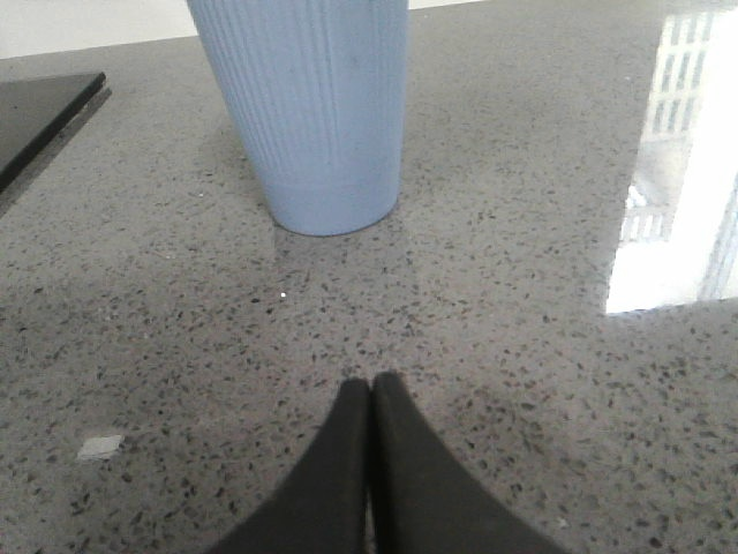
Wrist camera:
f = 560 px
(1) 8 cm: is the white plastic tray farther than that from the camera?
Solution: I can't find the white plastic tray in this picture.
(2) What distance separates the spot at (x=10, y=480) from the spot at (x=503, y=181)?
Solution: 20.4 cm
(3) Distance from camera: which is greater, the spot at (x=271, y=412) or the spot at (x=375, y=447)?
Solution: the spot at (x=271, y=412)
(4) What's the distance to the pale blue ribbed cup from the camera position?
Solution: 18.9 cm
